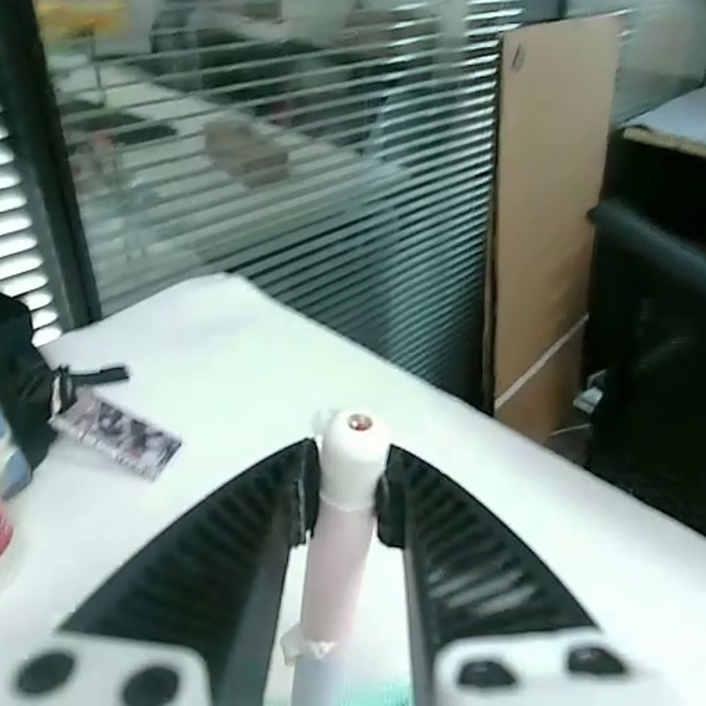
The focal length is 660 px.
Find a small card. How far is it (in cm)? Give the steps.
Pixel: (137, 444)
Edge pixels: (68, 407), (169, 462)
Size in the image = sqrt((169 - 68)**2 + (462 - 407)**2) = 115 px
Physical size ~ 9.9 cm
Distance = focal length * physical size / size in the image = 660 * 9.9 / 115 = 56.8 cm
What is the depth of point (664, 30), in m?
1.504
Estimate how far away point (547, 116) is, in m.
1.194
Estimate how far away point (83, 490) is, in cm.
55.2
